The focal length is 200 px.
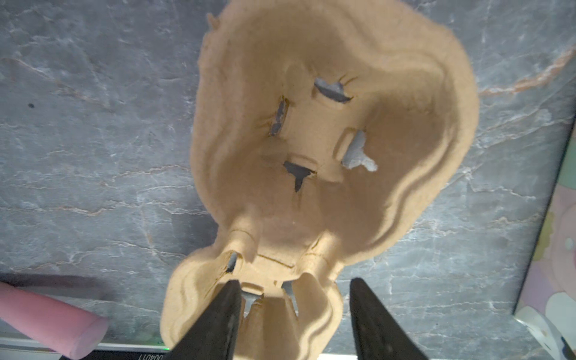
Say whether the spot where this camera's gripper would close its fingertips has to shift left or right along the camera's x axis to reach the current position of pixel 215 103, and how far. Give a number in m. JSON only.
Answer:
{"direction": "left", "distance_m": 0.027}

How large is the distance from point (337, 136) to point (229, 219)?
7.5 cm

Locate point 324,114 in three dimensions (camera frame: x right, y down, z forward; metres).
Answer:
(0.019, -0.034, 0.117)

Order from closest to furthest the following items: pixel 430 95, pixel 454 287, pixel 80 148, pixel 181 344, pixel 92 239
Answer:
pixel 181 344, pixel 430 95, pixel 80 148, pixel 92 239, pixel 454 287

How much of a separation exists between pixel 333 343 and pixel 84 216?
246 mm

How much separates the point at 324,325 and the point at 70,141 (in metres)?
0.189

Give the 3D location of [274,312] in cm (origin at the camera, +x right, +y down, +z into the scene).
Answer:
(-1.4, 10.0, 16.0)

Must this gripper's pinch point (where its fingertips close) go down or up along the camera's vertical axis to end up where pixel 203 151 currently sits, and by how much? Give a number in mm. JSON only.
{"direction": "up", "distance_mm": 60}

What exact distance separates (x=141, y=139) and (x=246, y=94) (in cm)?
8.9

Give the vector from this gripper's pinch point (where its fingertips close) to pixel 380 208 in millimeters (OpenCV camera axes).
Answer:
(45, -36, 6)

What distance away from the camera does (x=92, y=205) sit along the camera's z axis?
0.469ft

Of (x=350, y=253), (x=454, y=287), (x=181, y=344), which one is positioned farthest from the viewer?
(x=454, y=287)

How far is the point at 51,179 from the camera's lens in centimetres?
13.5

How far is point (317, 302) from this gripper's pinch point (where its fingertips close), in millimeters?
40

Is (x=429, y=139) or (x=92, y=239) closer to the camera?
(x=429, y=139)

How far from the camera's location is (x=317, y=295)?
4.88 inches

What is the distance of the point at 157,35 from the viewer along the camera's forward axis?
103 millimetres

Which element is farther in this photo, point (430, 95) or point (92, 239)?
point (92, 239)

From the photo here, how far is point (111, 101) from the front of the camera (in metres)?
0.116

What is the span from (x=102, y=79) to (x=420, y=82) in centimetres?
15.9

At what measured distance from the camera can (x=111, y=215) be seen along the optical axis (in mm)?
146

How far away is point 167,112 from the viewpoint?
4.66 inches

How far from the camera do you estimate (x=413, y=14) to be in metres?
0.065

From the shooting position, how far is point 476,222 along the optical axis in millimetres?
151

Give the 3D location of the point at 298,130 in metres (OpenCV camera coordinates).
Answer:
(0.004, -0.026, 0.121)

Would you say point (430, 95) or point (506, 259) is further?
point (506, 259)

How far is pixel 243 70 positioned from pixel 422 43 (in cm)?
6.2
